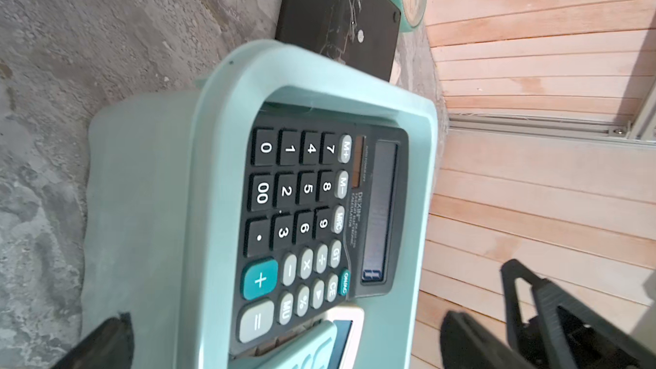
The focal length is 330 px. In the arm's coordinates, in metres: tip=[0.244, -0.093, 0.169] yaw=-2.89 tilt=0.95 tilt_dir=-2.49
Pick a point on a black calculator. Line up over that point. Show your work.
Black calculator: pixel (325, 181)
Going straight down, the gripper lands at: (87, 215)
Offset right in the image ≈ 0.094 m
Offset up in the image ≈ 0.013 m
Image right, in the arm's axes = (cos(yaw), sin(yaw)) = (cos(-2.89), sin(-2.89)) = (-0.969, -0.249)
Image up, in the arm's axes = (-sin(yaw), cos(yaw)) = (0.249, -0.969)
Move = offset right × image right + offset up × image up = 0.094 × (-0.969, -0.249) + 0.013 × (0.249, -0.969) = (-0.088, -0.036) m
Target = tip + move = (0.244, -0.093) + (-0.088, -0.036) = (0.156, -0.129) m
Length of the move = √((-0.088)² + (-0.036)²) = 0.095 m
Lined up before moving (within 0.02 m)? 0.095 ≥ 0.02, so no
